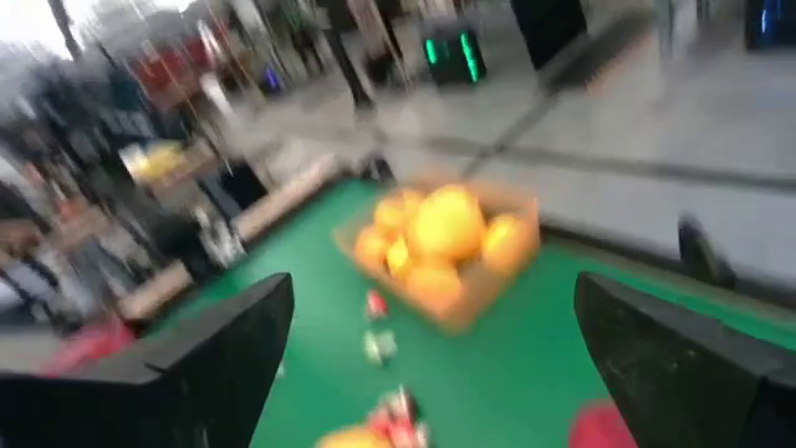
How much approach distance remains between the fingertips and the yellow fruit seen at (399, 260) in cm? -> 37.5
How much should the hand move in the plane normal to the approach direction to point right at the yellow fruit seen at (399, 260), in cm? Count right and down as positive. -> [-0.9, 17.3]
